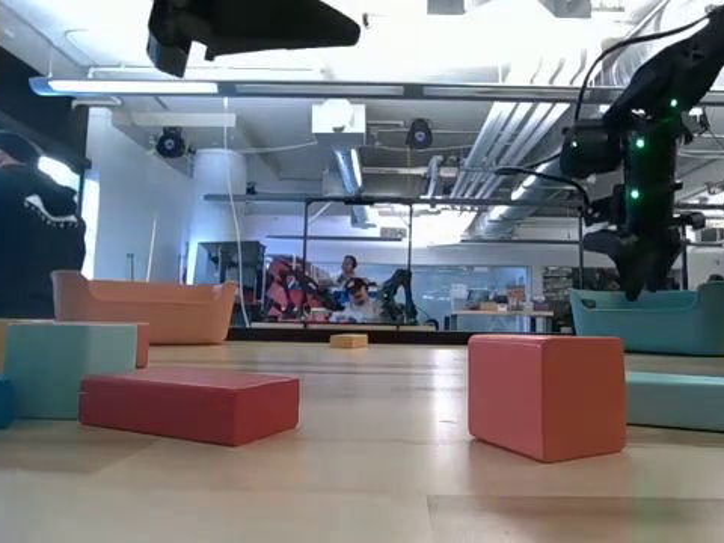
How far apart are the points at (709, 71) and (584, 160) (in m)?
0.155
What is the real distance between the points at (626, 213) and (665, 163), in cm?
7.0
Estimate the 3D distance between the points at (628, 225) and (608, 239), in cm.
6.6
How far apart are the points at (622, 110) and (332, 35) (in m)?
0.443
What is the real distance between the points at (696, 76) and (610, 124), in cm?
9.7
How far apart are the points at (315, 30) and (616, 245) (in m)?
0.423
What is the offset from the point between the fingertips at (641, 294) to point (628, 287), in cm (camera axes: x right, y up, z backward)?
-2.7, 1.0, 1.9
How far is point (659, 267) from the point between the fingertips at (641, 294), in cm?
4.1
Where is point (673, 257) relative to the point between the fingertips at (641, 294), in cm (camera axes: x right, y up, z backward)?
2.9, 4.8, 2.1
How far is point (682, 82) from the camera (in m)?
0.533
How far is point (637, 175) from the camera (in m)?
0.573
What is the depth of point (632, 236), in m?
0.553
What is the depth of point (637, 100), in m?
0.560
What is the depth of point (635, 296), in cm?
61.6
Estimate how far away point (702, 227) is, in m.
0.625
